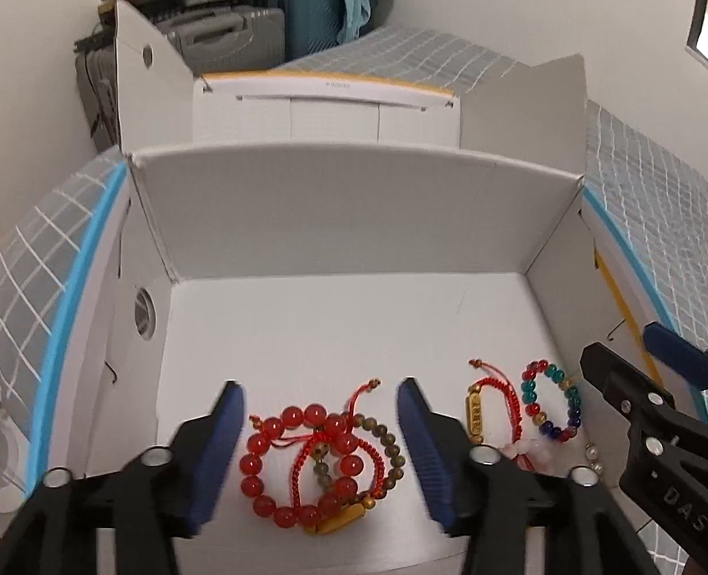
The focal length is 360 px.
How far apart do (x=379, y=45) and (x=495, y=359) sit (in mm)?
928

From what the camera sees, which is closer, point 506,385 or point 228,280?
point 506,385

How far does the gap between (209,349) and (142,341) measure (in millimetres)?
51

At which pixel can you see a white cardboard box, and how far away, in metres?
(351, 215), 0.240 metres

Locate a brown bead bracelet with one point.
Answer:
[389,463]

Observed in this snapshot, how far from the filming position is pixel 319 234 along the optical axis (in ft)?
0.817

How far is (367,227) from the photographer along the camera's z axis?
0.251 m

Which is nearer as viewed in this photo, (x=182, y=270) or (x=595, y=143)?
(x=182, y=270)

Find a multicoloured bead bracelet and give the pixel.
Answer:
(553, 402)

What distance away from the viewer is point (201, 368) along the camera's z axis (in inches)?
8.72

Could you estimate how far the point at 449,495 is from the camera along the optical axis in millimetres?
67

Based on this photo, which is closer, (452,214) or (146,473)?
(146,473)

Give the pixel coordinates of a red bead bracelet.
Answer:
[299,463]

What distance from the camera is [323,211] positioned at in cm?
23.3

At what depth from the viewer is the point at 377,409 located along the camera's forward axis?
22.4cm

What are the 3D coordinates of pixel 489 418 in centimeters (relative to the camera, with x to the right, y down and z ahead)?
(9.9, 9.2, 22.9)

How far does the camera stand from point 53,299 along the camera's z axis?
22.5cm

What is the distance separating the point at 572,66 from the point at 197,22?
0.664 m

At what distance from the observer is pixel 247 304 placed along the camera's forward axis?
0.845 feet

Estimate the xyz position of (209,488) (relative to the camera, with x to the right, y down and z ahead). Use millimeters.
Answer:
(-34, 49, 71)

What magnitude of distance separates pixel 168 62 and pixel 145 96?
0.263 feet
